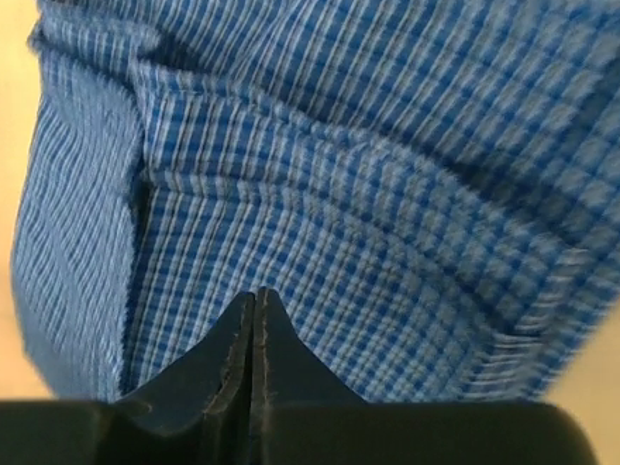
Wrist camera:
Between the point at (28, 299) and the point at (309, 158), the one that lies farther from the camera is the point at (28, 299).
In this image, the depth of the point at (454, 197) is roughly 0.164m.
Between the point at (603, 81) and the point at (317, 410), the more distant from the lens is the point at (603, 81).
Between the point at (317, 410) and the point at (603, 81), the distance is 0.146m.
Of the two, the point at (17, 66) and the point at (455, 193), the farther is the point at (17, 66).
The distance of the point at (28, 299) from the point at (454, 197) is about 0.241m.
